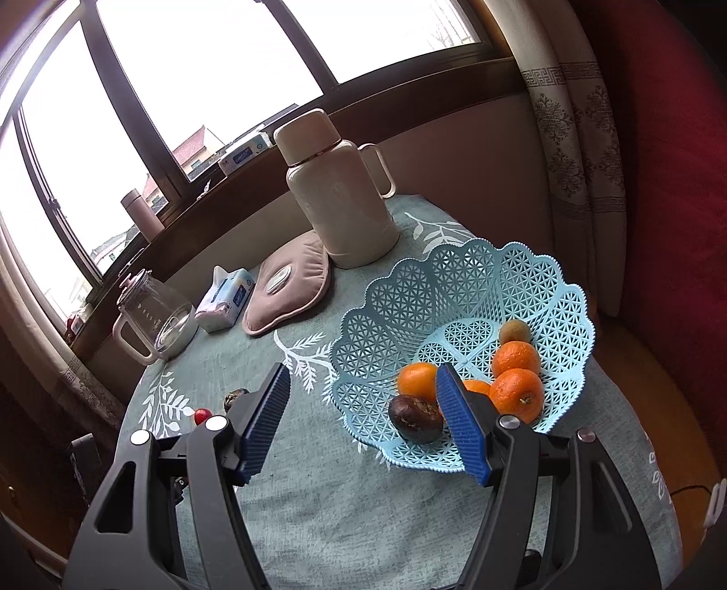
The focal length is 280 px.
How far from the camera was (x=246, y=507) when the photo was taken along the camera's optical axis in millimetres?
207

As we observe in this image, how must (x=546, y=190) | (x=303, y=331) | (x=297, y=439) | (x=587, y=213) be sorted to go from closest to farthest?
(x=297, y=439) < (x=303, y=331) < (x=587, y=213) < (x=546, y=190)

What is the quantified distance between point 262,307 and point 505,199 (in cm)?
71.9

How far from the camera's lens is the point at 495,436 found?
71 millimetres

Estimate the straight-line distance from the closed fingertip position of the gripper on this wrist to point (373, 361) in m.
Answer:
0.132

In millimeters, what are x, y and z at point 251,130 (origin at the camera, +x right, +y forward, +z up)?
(-304, 641, 469)

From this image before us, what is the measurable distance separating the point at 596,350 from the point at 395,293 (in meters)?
0.938

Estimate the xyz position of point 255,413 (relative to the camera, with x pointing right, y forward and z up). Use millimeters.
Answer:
(-36, 85, -40)

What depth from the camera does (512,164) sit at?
0.654 m

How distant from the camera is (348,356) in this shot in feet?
0.819

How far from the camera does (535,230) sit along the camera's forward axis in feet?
2.572

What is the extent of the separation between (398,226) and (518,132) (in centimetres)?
53.4

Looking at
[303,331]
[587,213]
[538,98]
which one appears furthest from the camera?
[587,213]

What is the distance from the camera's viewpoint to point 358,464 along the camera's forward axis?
20.6cm

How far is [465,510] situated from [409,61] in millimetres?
900

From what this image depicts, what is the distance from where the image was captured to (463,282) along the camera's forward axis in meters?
0.275

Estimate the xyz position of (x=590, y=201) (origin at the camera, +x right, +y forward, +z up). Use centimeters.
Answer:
(66.9, 57.3, 28.0)

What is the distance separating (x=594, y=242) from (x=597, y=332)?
1.105ft

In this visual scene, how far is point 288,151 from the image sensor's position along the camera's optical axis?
0.348 m

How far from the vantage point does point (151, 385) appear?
47.0cm

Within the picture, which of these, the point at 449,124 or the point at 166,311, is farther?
the point at 449,124

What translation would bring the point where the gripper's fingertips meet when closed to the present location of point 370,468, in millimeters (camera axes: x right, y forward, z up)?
(7, 71, -105)

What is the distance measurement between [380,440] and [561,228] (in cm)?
90.7

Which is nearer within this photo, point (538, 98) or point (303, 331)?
point (303, 331)

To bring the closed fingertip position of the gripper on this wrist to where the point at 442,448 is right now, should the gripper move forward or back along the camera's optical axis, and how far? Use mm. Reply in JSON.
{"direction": "forward", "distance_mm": 41}

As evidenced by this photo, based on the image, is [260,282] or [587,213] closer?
[260,282]

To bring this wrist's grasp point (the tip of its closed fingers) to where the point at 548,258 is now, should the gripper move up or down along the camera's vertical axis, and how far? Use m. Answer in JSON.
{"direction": "up", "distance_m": 0.070}
